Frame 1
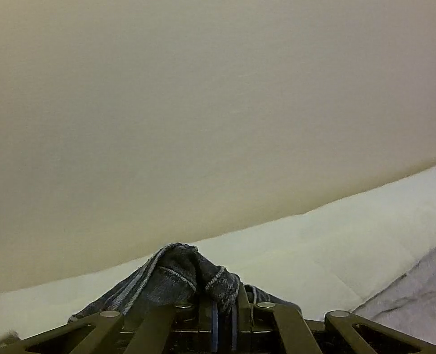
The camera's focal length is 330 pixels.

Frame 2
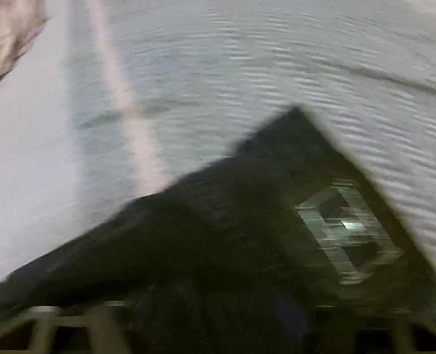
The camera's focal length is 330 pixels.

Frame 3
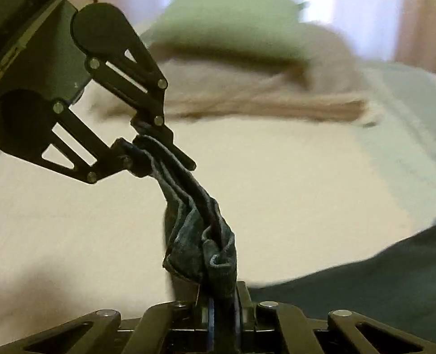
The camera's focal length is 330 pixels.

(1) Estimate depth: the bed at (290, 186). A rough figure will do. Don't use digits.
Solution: fifty-five centimetres
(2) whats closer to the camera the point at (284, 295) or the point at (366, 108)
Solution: the point at (284, 295)
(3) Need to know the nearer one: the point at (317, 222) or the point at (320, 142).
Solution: the point at (317, 222)
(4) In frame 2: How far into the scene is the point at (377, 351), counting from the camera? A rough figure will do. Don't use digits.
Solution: six centimetres
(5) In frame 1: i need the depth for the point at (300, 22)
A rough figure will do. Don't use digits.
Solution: fifty-four centimetres
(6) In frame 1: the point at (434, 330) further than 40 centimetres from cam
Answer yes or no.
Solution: yes
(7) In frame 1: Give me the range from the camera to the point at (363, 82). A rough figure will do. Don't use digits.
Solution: sixty-three centimetres
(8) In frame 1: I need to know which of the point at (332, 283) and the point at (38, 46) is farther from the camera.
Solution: the point at (332, 283)
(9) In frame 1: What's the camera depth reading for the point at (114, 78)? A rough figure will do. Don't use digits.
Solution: forty-six centimetres
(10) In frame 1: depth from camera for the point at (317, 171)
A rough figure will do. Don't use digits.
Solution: sixty-five centimetres
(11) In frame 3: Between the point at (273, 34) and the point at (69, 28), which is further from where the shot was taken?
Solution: the point at (273, 34)
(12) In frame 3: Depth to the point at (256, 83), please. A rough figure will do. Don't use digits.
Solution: seventy-seven centimetres
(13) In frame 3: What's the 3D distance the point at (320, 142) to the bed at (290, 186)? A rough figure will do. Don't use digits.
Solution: eighteen centimetres
